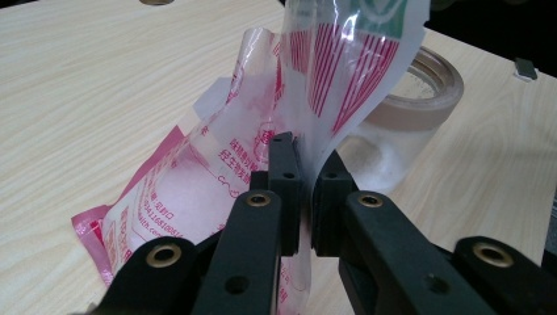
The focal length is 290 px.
Prompt: Say which is more distant from the camera: point 192,95 or point 509,76.
Response: Point 509,76.

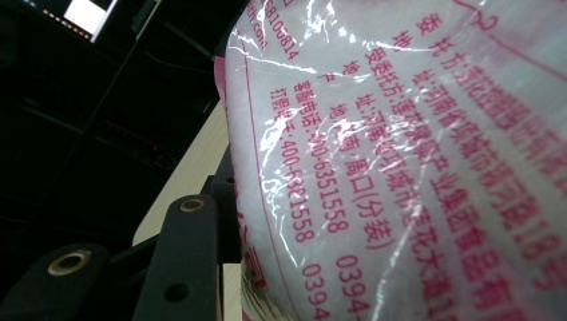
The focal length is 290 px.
Prompt: Say which is more distant from the camera: point 100,30 or point 266,195.
Response: Point 100,30.

